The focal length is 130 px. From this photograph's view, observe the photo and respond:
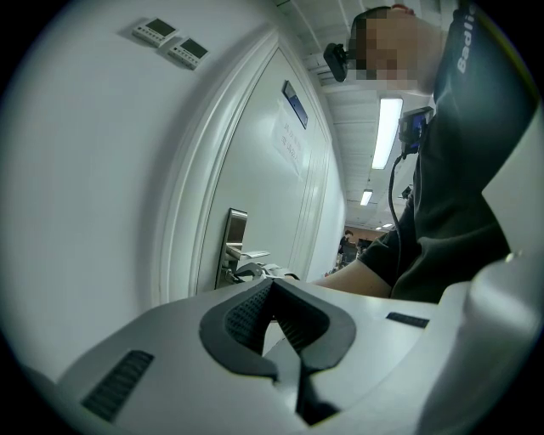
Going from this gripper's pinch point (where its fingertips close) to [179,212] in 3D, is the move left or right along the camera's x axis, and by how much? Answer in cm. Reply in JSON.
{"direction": "left", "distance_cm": 19.5}

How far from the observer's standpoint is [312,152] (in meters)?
0.826

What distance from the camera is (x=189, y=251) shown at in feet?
0.879

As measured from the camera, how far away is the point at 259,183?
0.453m

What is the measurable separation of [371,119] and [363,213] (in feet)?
11.670

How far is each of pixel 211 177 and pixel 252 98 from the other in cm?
31.8

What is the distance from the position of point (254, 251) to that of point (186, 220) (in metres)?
0.296

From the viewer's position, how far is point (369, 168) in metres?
2.018

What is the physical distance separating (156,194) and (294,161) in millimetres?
608

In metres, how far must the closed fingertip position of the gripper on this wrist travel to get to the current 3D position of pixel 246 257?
0.279

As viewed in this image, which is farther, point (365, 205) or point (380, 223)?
point (380, 223)

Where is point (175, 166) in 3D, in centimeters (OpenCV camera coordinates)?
(-18.9, -9.8, 20.7)

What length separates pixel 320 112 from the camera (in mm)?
833

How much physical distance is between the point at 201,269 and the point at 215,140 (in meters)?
0.336

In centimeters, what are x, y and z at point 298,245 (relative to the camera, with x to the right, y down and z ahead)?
(18.2, 20.2, 85.8)

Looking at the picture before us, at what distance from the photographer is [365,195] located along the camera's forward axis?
2.535 m

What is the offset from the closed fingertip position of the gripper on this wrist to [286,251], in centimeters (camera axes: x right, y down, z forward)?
(7.1, 14.3, 60.2)

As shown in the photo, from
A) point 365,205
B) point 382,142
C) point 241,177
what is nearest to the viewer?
point 241,177

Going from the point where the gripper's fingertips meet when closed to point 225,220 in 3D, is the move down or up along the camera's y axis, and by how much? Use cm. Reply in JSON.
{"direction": "up", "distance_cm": 4.2}

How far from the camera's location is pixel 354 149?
168.6 centimetres

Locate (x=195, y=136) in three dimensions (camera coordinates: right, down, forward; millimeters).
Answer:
(-159, -168, 219)

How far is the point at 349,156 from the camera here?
6.265ft

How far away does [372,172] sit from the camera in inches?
83.18

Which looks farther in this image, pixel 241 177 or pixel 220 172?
pixel 241 177

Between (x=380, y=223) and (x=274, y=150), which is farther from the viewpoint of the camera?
(x=380, y=223)

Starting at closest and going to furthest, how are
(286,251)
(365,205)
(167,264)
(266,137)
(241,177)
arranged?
1. (167,264)
2. (241,177)
3. (266,137)
4. (286,251)
5. (365,205)

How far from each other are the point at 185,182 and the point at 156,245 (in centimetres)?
13.9
